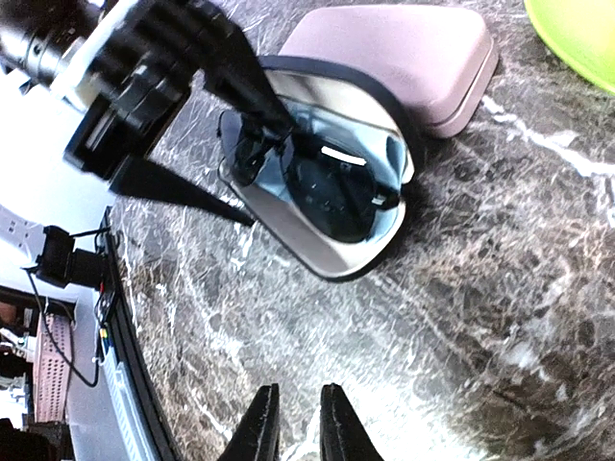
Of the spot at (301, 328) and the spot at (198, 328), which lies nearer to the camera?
The nearer to the camera, of the spot at (301, 328) and the spot at (198, 328), is the spot at (301, 328).
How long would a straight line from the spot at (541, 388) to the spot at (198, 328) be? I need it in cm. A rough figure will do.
The 3D distance between the spot at (541, 388) and the spot at (198, 328) comes to 25 cm.
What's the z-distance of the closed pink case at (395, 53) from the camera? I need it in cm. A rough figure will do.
The z-distance from the camera to the closed pink case at (395, 53) is 15 cm.
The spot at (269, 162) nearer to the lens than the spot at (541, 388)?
No.
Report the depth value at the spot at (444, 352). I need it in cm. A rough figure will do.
From the viewpoint of this photo, the spot at (444, 352) is 13 cm away.
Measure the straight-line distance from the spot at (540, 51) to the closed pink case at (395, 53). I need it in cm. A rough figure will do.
The segment joining the spot at (540, 51) and the closed pink case at (395, 53) has a length of 8 cm.
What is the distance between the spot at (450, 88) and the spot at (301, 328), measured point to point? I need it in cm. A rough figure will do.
The 3D distance between the spot at (450, 88) and the spot at (301, 328) comes to 15 cm.
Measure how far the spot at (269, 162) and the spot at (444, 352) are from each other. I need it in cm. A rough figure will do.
In the real scene, the spot at (269, 162) and the spot at (444, 352) are separated by 14 cm, point to point.
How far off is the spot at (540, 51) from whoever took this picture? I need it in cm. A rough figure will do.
In this image, the depth of the spot at (540, 51) is roughly 12 cm.
